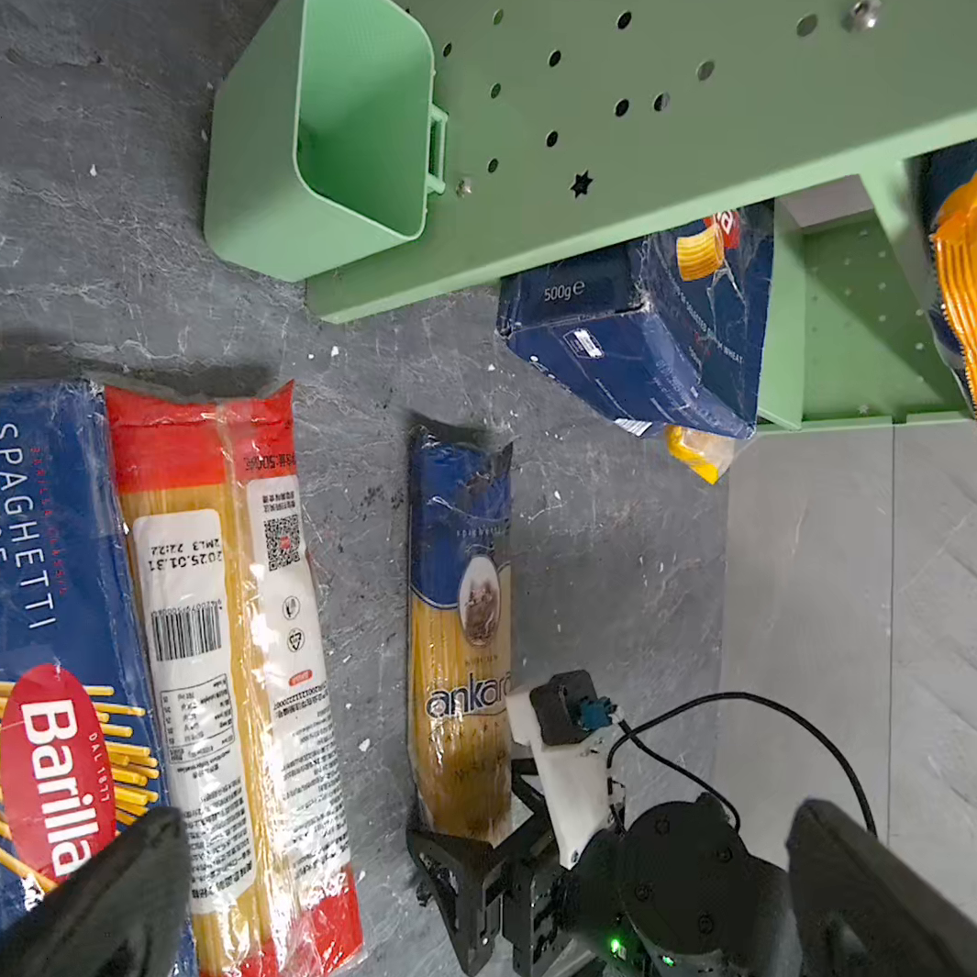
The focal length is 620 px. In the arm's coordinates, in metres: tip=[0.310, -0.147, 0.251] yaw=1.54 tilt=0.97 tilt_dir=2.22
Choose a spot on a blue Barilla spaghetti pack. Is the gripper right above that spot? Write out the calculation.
Blue Barilla spaghetti pack: at (18, 674)
Spot straight below the gripper: (76, 673)
Error right in the image ≈ -0.018 m
Error up in the image ≈ 0.002 m
Image right, in the arm's axes = (cos(yaw), sin(yaw)) = (cos(1.54), sin(1.54)) = (0.031, 1.000)
Image up, in the arm's axes = (-sin(yaw), cos(yaw)) = (-1.000, 0.031)
Move = error right × image right + error up × image up = -0.018 × (0.031, 1.000) + 0.002 × (-1.000, 0.031) = (-0.003, -0.018) m
Target = tip + move = (0.310, -0.147) + (-0.003, -0.018) = (0.307, -0.165) m
Distance to move = √((-0.003)² + (-0.018)²) = 0.018 m
Lined up (within 0.02 m)? 0.018 < 0.02, so yes
